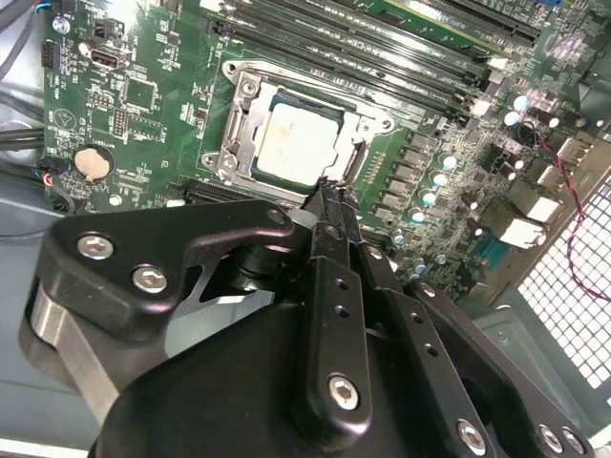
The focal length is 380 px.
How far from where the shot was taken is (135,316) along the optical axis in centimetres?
6.5

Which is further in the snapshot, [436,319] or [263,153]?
[263,153]

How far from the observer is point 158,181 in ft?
0.785

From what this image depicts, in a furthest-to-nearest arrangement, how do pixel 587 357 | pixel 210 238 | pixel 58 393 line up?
pixel 587 357 → pixel 58 393 → pixel 210 238

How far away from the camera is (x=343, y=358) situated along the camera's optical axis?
0.069 m

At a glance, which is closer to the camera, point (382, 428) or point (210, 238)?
point (382, 428)

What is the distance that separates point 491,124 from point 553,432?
0.623 ft

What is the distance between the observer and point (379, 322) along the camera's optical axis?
97 mm

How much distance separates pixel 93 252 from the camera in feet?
0.226

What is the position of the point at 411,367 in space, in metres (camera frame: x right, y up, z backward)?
(0.022, -0.029, -0.077)

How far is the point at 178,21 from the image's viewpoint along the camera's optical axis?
193mm

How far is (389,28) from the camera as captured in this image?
194 millimetres

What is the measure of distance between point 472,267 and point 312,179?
13.7cm

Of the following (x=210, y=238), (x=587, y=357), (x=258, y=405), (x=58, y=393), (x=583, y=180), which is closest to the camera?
(x=258, y=405)

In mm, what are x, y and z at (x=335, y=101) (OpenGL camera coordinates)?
(18, 71, -214)

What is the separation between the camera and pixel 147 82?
0.208m

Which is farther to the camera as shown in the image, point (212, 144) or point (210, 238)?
point (212, 144)

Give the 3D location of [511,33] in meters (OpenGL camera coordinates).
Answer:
(0.106, 0.099, -0.191)

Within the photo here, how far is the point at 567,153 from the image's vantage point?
0.221m

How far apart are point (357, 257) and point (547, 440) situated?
0.066m

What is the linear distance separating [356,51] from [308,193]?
0.087m

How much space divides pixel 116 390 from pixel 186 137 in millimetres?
188

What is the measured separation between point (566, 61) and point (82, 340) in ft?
0.849
